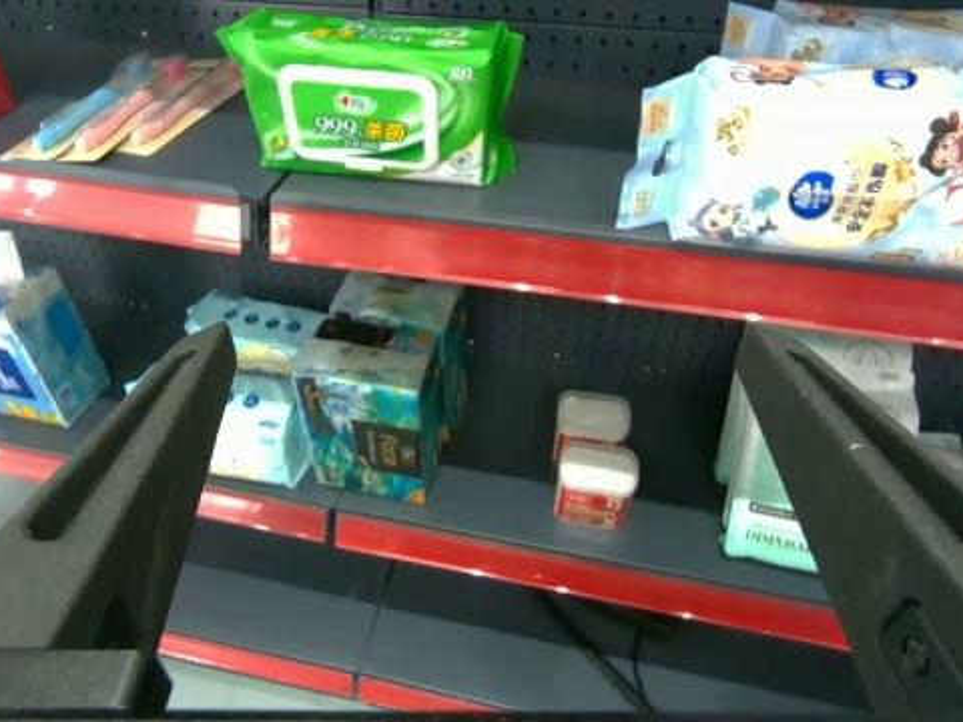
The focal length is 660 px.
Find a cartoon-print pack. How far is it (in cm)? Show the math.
Pixel: (889, 163)
Edges: (845, 253), (858, 69)
Apparent span = sqrt((858 - 845)^2 + (253 - 69)^2) = 184 px
Actual span: about 10.7 cm
Depth = focal length * actual span / apparent span = 660 * 10.7 / 184 = 38.4 cm
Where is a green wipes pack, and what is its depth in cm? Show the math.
Pixel: (376, 93)
Edges: (246, 89), (506, 105)
Apparent span = sqrt((506 - 246)^2 + (105 - 89)^2) = 260 px
Actual span: about 18.6 cm
Depth = focal length * actual span / apparent span = 660 * 18.6 / 260 = 47.2 cm
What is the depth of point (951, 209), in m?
0.391
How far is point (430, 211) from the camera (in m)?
0.462
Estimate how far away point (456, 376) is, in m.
0.781
